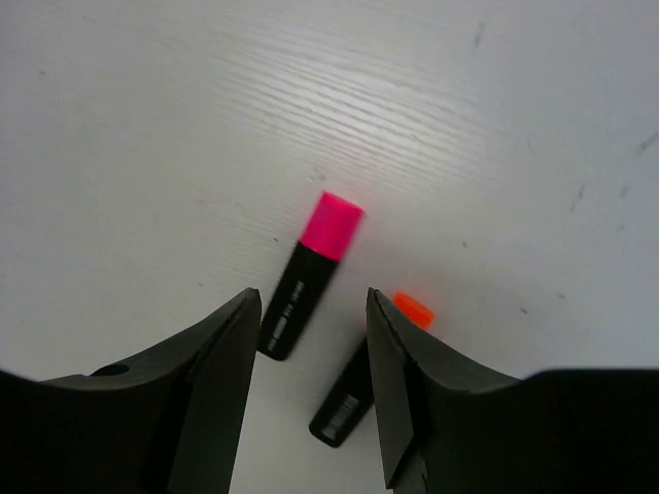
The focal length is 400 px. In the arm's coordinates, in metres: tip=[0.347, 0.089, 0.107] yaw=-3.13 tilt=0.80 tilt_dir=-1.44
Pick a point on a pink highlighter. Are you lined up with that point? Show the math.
Pink highlighter: pixel (309, 290)
Where the gripper would land if it went straight down: (337, 267)
Offset right in the picture: about -0.016 m
Offset up in the picture: about -0.014 m
Picture right, in the arm's axes = (cos(yaw), sin(yaw)) = (cos(-3.13), sin(-3.13)) = (-1.000, -0.012)
Picture up, in the arm's axes = (-sin(yaw), cos(yaw)) = (0.012, -1.000)
Move = offset right * picture right + offset up * picture up = -0.016 * (-1.000, -0.012) + (-0.014) * (0.012, -1.000) = (0.016, 0.014) m
Target = tip + move = (0.347, 0.089) + (0.016, 0.014) = (0.363, 0.103) m
Distance to move = sqrt(0.016^2 + 0.014^2) = 0.021 m
Lined up (within 0.02 m)? 0.021 >= 0.02, so no
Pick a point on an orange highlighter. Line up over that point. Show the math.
Orange highlighter: pixel (348, 403)
Where the gripper would land if it went straight down: (337, 267)
Offset right in the picture: about 0.007 m
Offset up in the picture: about -0.082 m
Picture right, in the arm's axes = (cos(yaw), sin(yaw)) = (cos(-3.13), sin(-3.13)) = (-1.000, -0.012)
Picture up, in the arm's axes = (-sin(yaw), cos(yaw)) = (0.012, -1.000)
Move = offset right * picture right + offset up * picture up = 0.007 * (-1.000, -0.012) + (-0.082) * (0.012, -1.000) = (-0.008, 0.082) m
Target = tip + move = (0.347, 0.089) + (-0.008, 0.082) = (0.339, 0.171) m
Distance to move = sqrt((-0.008)^2 + 0.082^2) = 0.082 m
Already lined up (within 0.02 m)? 0.082 >= 0.02, so no
